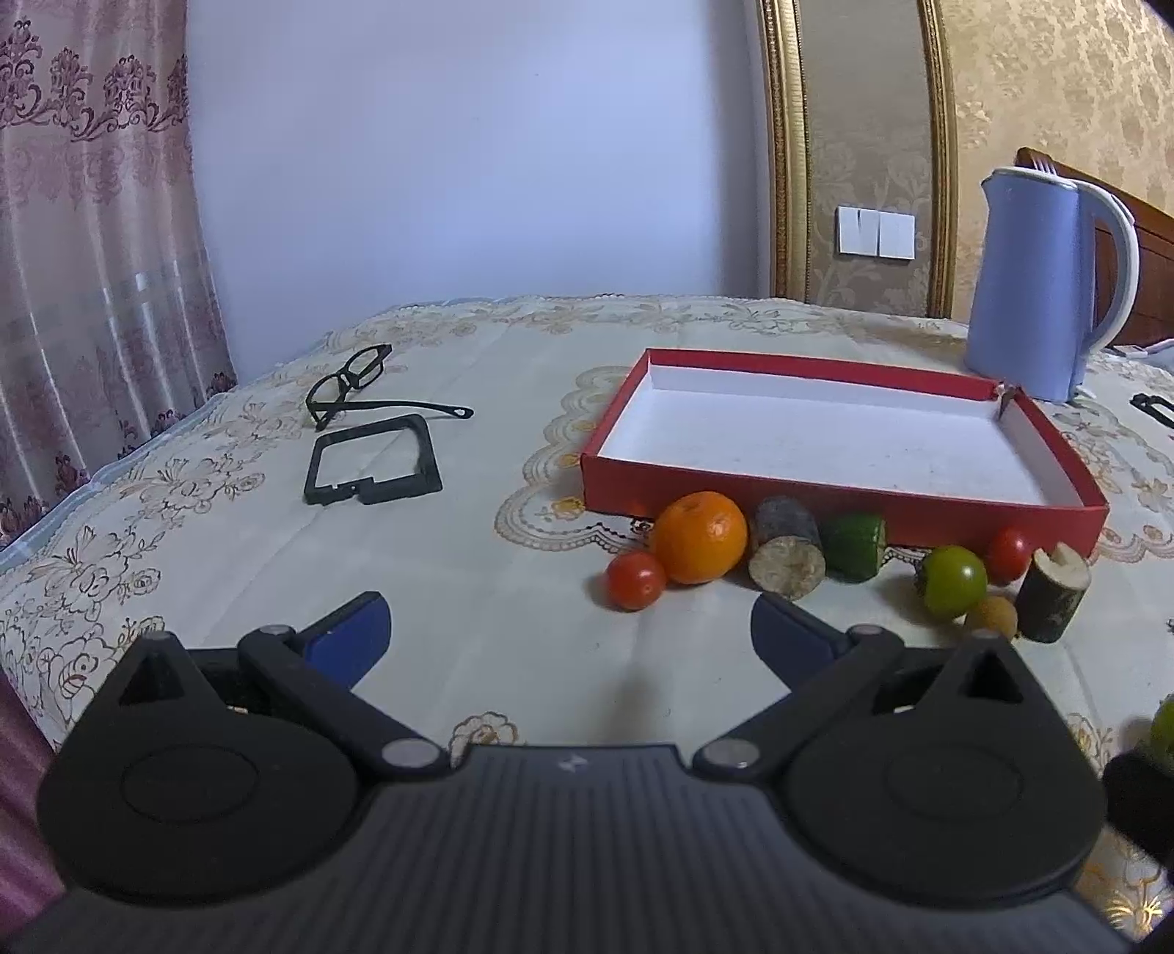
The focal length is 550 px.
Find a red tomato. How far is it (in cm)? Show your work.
Position in the image: (637, 577)
Edge pixels: (607, 586), (666, 574)
Span in pixels = sqrt((666 - 607)^2 + (586 - 574)^2) = 60 px
Actual span: about 2.5 cm
Depth = focal length * actual span / span in pixels = 550 * 2.5 / 60 = 22.9 cm
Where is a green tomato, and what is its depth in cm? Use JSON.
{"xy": [952, 577], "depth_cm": 19.0}
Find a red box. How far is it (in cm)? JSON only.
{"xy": [907, 445], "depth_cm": 33.4}
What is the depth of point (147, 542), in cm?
29.0
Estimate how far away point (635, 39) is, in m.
0.800
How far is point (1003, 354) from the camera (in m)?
0.420
